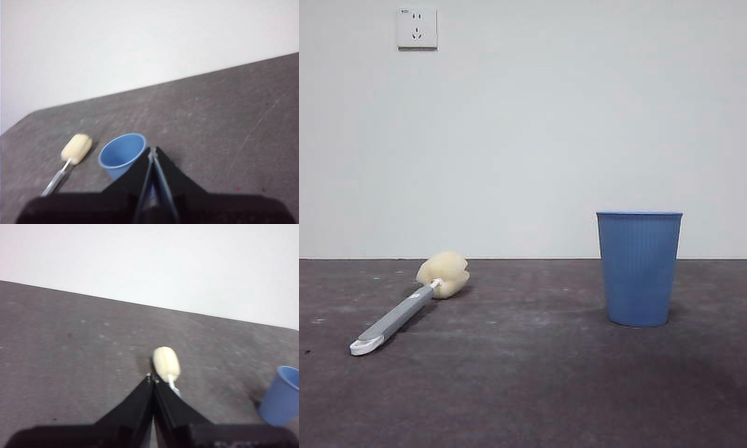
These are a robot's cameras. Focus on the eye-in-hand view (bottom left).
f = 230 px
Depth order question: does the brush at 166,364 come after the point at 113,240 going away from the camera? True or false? False
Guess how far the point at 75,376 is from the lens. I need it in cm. 42.6 cm
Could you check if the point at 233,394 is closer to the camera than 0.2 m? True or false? False
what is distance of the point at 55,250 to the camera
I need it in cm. 68.1 cm
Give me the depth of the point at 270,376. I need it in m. 0.635 m
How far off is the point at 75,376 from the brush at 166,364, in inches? 7.2 in
